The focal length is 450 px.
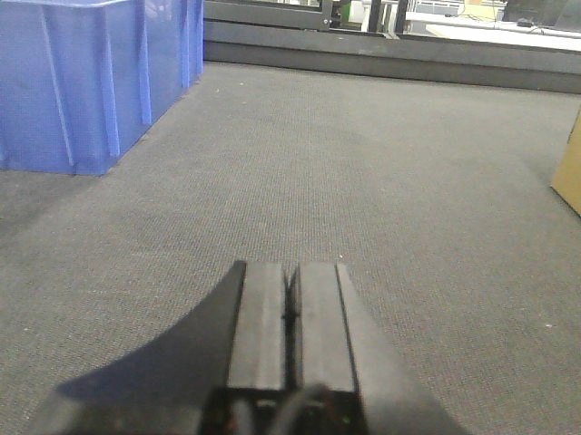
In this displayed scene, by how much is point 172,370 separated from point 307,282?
0.127 feet

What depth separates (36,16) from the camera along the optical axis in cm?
37.7

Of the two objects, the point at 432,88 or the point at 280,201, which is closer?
the point at 280,201

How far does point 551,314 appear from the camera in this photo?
307mm

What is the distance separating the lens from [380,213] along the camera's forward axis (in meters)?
0.421

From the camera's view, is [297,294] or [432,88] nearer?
[297,294]

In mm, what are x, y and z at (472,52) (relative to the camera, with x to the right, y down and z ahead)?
(425, -323, 1000)

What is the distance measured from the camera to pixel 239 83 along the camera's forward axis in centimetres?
85.4

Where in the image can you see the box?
(569, 178)

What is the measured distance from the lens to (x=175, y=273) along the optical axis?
31.5 centimetres

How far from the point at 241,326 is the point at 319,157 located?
0.465 meters

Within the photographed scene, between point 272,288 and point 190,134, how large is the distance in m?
0.506

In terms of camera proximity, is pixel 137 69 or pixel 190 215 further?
pixel 137 69

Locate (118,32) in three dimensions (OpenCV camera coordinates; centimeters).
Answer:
(-16.0, -16.5, 44.8)

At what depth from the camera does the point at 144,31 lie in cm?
51.0

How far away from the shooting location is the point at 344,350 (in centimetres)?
7.7

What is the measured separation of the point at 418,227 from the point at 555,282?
0.354 ft

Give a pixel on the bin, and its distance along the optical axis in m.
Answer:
(82,82), 0.416 m

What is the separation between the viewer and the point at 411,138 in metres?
0.617
